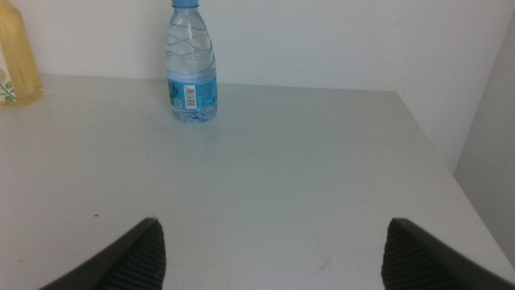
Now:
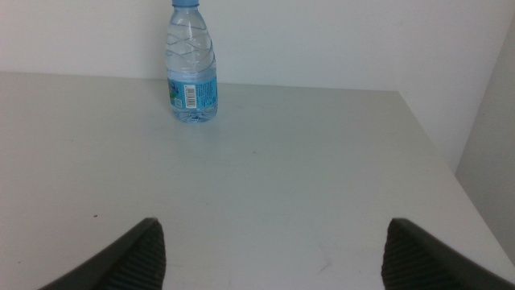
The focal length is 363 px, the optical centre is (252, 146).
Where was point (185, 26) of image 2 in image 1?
[185, 26]
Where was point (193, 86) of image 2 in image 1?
[193, 86]
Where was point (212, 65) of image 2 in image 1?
[212, 66]
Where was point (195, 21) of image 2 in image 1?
[194, 22]
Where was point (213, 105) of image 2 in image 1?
[213, 105]
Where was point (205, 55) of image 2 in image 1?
[205, 56]
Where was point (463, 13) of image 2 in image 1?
[461, 14]
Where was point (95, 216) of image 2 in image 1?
[95, 215]
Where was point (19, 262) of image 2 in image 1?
[20, 261]
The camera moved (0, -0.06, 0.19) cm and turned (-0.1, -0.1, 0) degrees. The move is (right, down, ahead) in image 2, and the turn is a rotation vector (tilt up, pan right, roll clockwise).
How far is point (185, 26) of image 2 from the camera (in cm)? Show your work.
Match in image 1: (185, 26)
Lens distortion: small
Without the rotation = (185, 26) rotated by (0.1, 0.1, 0) degrees = (186, 25)
Disparity in x = 186 − 185 = 1 px, too small to triangulate
Depth by eye ≈ 46.3 cm
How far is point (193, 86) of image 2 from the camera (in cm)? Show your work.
Match in image 1: (193, 86)
Lens distortion: small
Without the rotation = (193, 86) rotated by (0.1, 0.1, 0) degrees = (194, 85)
Disparity in x = 194 − 193 = 1 px, too small to triangulate
Depth by eye ≈ 48.8 cm
